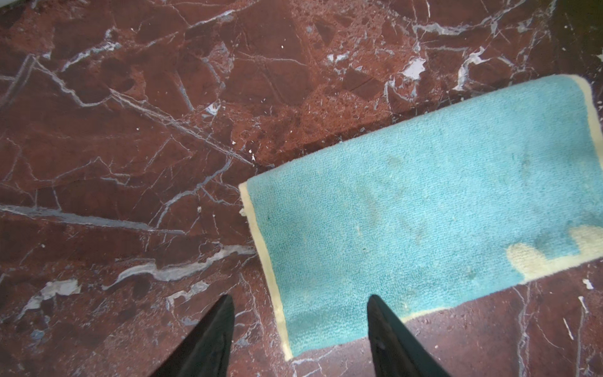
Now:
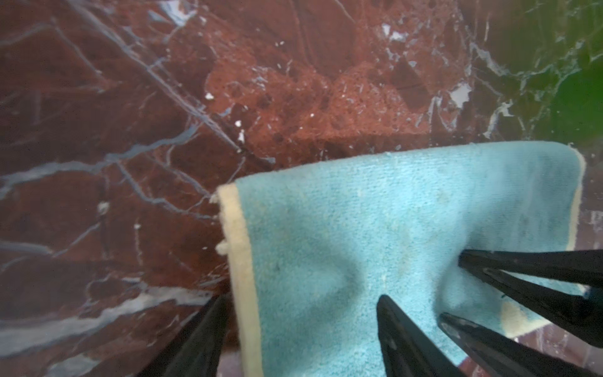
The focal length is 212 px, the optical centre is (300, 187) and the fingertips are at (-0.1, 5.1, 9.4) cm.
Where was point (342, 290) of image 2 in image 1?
[323, 237]
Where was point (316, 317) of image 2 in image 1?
[307, 254]
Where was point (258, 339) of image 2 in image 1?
[269, 263]
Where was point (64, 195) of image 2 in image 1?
[185, 206]
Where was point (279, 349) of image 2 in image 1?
[285, 272]
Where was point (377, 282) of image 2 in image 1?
[351, 230]
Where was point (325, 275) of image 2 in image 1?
[306, 226]
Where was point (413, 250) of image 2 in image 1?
[380, 205]
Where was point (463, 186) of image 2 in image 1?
[416, 148]
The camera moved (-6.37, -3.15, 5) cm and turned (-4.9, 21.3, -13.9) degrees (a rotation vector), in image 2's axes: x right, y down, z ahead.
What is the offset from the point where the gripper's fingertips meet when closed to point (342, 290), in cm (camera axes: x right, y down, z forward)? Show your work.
In image 1: (323, 237)
Lens distortion: small
Corrected for the turn = (323, 237) rotated by (4.9, -21.3, 13.9) degrees = (233, 214)
Disparity in x = 233 − 342 = -109 px
Pixels from centre = 233 − 300 = -67 px
Depth = (focal length × move right − pixels from centre × move ahead) / disparity = (212 × (-6.37) − (-67) × 5) / (-109) = (-1350.44 − (-335)) / (-109) = -1015.44 / (-109) = 9.3 cm
Right of the camera ≈ 1.9 cm
Down from the camera ≈ 4.3 cm
From the fingertips = (right, down, depth) − fingertips = (1.9, 4.3, 9.3) − (-0.1, 5.1, 9.4) = (2.0, -0.8, -0.1) cm
Is that point where the fingertips would close? yes
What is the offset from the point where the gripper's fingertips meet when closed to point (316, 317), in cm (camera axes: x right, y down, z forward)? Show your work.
In image 1: (307, 254)
Lens distortion: small
Corrected for the turn = (307, 254) rotated by (4.9, -21.3, 13.9) degrees = (211, 228)
Disparity in x = 211 − 316 = -105 px
Pixels from centre = 211 − 300 = -89 px
Depth = (focal length × move right − pixels from centre × move ahead) / disparity = (212 × (-6.37) − (-89) × 5) / (-105) = (-1350.44 − (-445)) / (-105) = -905.44 / (-105) = 8.6 cm
Right of the camera ≈ 0.6 cm
Down from the camera ≈ 4.9 cm
From the fingertips = (right, down, depth) − fingertips = (0.6, 4.9, 8.6) − (-0.1, 5.1, 9.4) = (0.7, -0.2, -0.8) cm
Is that point where the fingertips would close? yes
